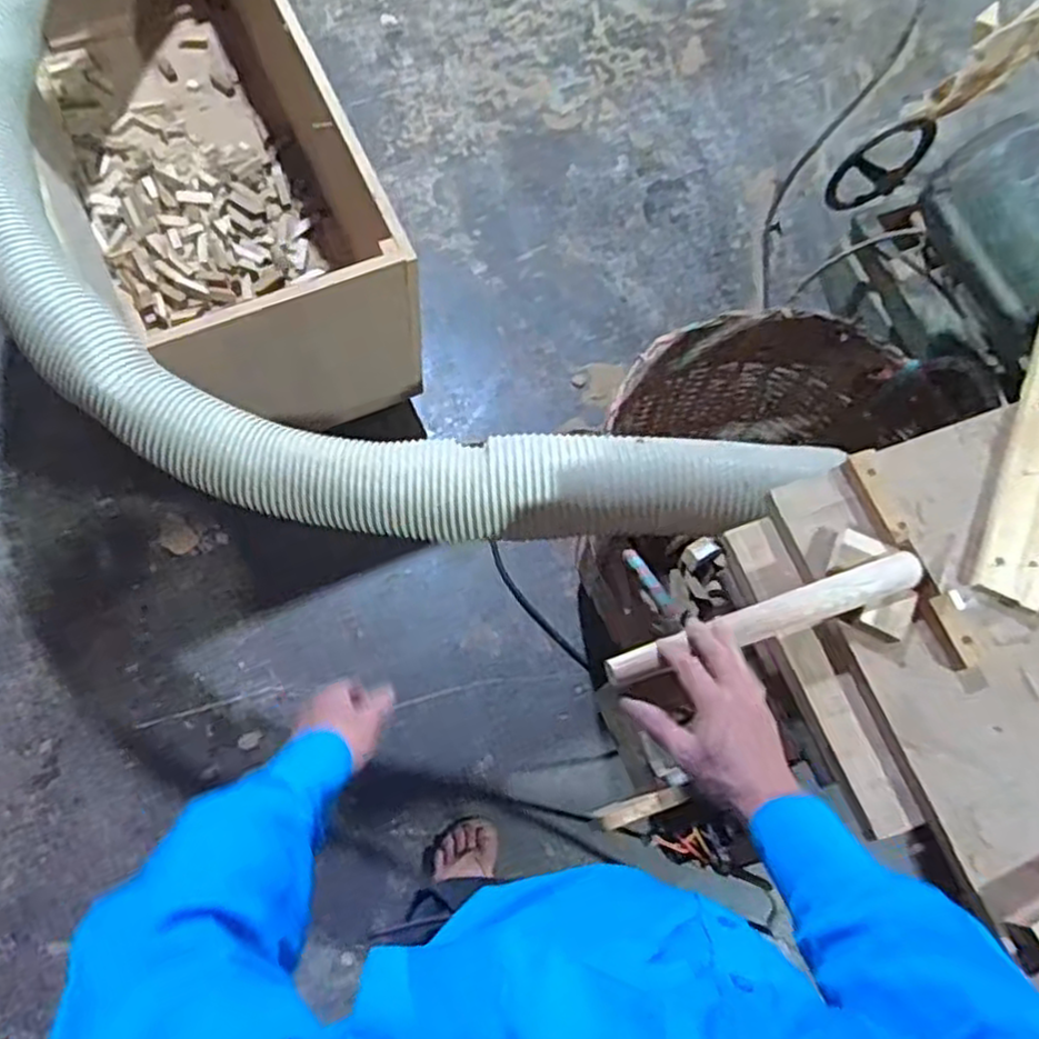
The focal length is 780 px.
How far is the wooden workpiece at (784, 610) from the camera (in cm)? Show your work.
Edge pixels: (608, 679), (923, 566)
Physical size ≈ 33.3 cm
Size in the image = sqrt((923 - 608)^2 + (679 - 566)^2) = 335 px
Distance = focal length * physical size / size in the image = 780 * 33.3 / 335 = 77.5 cm
